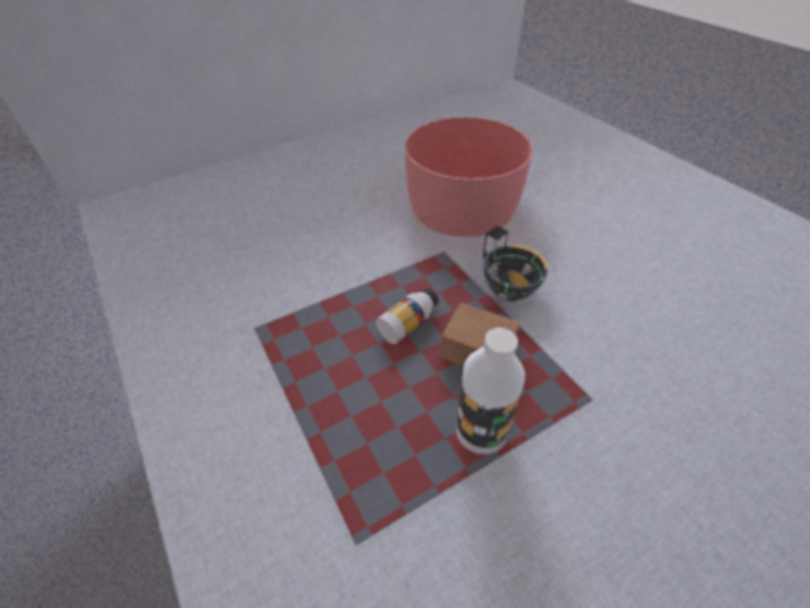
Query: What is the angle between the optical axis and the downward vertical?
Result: about 43°
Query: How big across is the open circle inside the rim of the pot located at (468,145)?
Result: about 215 mm
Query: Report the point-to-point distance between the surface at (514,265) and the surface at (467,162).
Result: about 306 mm
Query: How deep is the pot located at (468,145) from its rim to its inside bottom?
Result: about 122 mm
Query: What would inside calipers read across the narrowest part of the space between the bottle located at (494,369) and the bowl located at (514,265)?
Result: about 175 mm
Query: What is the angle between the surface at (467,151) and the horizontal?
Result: about 85°
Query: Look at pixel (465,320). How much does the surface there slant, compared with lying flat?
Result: about 0°
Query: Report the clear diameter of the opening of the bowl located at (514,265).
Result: about 88 mm
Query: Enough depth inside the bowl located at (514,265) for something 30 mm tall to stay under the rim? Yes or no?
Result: yes
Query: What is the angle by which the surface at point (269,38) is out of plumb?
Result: about 0°
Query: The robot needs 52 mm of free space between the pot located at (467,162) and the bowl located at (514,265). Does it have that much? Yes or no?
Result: yes
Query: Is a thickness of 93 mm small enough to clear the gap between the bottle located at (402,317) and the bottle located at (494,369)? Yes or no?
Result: yes
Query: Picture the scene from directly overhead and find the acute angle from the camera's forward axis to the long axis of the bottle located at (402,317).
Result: about 45°
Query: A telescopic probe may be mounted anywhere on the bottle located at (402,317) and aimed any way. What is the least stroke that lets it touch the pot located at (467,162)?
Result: about 166 mm
